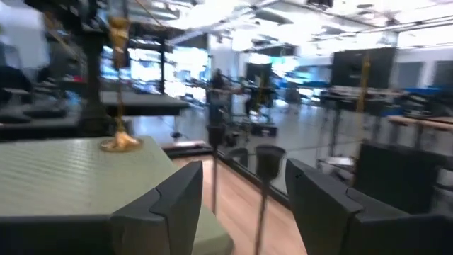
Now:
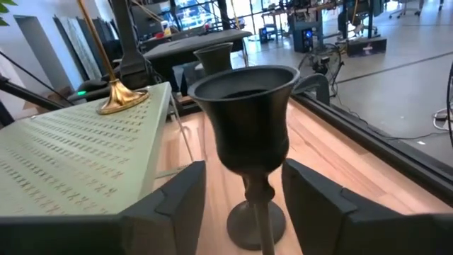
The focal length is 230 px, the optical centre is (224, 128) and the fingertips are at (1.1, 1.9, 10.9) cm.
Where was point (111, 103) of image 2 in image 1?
[117, 145]
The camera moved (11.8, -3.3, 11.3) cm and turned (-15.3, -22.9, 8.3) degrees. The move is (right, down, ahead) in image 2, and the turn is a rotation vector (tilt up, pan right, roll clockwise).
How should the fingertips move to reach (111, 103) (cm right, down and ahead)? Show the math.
Match in image 1: (117, 145)
Lens distortion: small
Without the rotation = (117, 145) rotated by (15.3, 22.9, -8.3) degrees = (214, 91)
Disparity in x = 214 − 111 = 103 px
Pixels from centre = 214 − 224 = -10 px
Depth = (focal length × move right − pixels from centre × move ahead) / disparity = (230 × 11.8 − (-10) × 11.3) / 103 = (2714 − (-113)) / 103 = 2827 / 103 = 27.4 cm
Right of the camera = (x − centre x) × depth / focal length = (111 − 224) × 27.4 / 230 = -13.5 cm
Down from the camera = (y − centre y) × depth / focal length = (103 − 128) × 27.4 / 230 = -3.0 cm
Offset = (right, down, depth) − fingertips = (-13.5, -3.0, 27.4) − (1.1, 1.9, 10.9) = (-14.6, -4.9, 16.5) cm
Between the fingers? no
